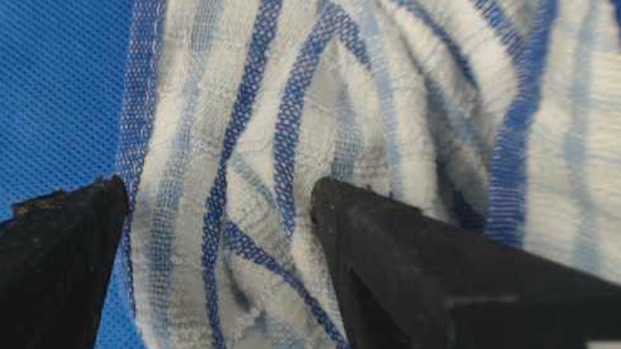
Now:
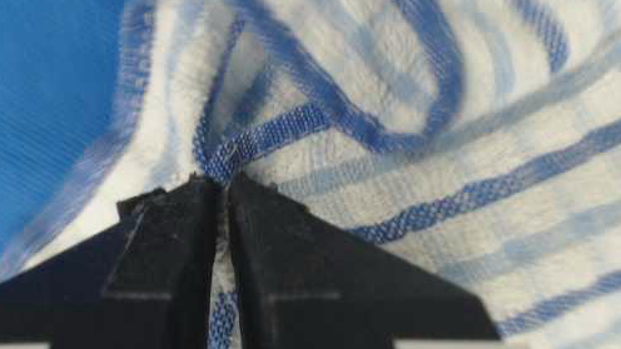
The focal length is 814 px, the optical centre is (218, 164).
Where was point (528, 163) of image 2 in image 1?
out of view
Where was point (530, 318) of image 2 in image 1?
out of view
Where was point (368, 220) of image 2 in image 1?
out of view
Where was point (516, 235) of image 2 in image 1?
out of view
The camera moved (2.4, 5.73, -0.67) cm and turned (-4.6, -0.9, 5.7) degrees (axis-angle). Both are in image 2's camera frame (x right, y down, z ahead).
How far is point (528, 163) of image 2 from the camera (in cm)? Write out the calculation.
Same point in image 1: out of view, so can't triangulate
Depth ~ 17.9 cm
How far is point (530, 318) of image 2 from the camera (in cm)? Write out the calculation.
Same point in image 1: out of view, so can't triangulate
Depth ~ 17.8 cm
